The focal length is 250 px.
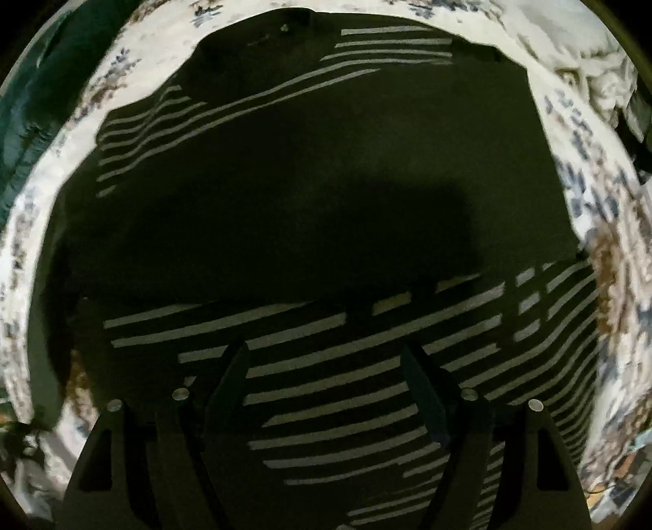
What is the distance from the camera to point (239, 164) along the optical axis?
5.86 inches

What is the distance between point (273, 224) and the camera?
0.143m

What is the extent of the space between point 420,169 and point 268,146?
10.0cm

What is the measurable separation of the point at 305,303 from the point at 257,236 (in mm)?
48

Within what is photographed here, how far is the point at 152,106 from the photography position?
0.173 metres

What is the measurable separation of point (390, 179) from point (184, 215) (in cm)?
13.8

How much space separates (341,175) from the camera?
0.463 feet

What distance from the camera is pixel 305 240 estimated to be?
142 mm

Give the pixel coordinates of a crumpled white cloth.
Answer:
[603,78]

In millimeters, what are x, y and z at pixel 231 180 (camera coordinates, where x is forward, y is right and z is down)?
(149, -63, -64)

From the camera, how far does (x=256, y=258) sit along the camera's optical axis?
0.145m

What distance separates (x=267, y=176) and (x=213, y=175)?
42 millimetres

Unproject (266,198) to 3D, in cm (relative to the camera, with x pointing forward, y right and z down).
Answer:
(14.5, -3.7, -4.8)

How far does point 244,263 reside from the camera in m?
0.145

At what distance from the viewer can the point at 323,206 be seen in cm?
14.1

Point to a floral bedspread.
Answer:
(587, 135)
